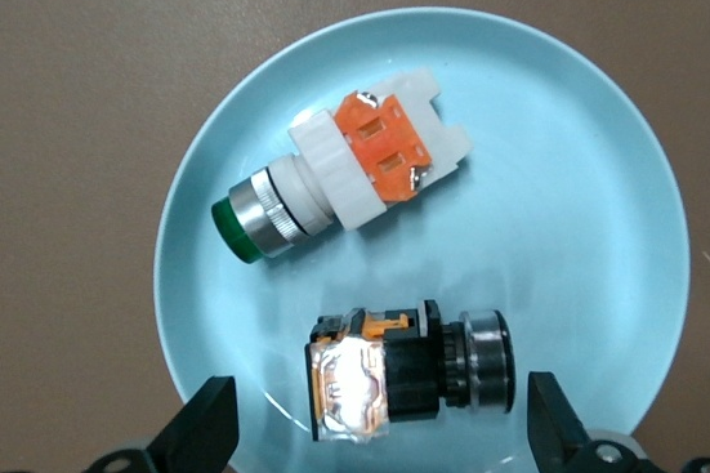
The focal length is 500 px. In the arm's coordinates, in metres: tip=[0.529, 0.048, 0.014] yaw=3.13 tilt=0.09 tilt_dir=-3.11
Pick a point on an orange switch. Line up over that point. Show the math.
Orange switch: at (406, 373)
Where the gripper would land: (386, 386)
Offset right in the image ≈ 0.007 m
Offset up in the image ≈ 0.007 m
Image right, in the arm's axes = (cos(yaw), sin(yaw)) = (cos(3.13), sin(3.13)) = (-1.000, 0.012)
Image up, in the arm's axes = (-sin(yaw), cos(yaw)) = (-0.012, -1.000)
Move = offset right × image right + offset up × image up = 0.007 × (-1.000, 0.012) + 0.007 × (-0.012, -1.000) = (-0.007, -0.007) m
Target = tip + move = (0.529, 0.048) + (-0.007, -0.007) = (0.522, 0.041) m
Length of the move = √((-0.007)² + (-0.007)²) = 0.010 m
Lined up already (within 0.02 m)? 0.010 < 0.02, so yes
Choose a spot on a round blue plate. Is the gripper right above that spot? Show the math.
Round blue plate: at (604, 179)
Where the gripper would land: (386, 386)
Offset right in the image ≈ 0.085 m
Offset up in the image ≈ 0.064 m
Image right, in the arm's axes = (cos(yaw), sin(yaw)) = (cos(3.13), sin(3.13)) = (-1.000, 0.012)
Image up, in the arm's axes = (-sin(yaw), cos(yaw)) = (-0.012, -1.000)
Move = offset right × image right + offset up × image up = 0.085 × (-1.000, 0.012) + 0.064 × (-0.012, -1.000) = (-0.086, -0.063) m
Target = tip + move = (0.529, 0.048) + (-0.086, -0.063) = (0.443, -0.015) m
Length of the move = √((-0.086)² + (-0.063)²) = 0.107 m
Lined up (within 0.02 m)? 0.107 ≥ 0.02, so no
